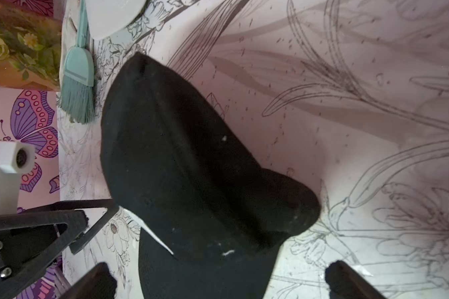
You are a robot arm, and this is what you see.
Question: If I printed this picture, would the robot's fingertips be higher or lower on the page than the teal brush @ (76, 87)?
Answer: Lower

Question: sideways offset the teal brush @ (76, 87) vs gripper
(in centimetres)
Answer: Left 25.3 centimetres

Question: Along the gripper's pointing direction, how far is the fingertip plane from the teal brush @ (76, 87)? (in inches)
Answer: About 13.1 inches

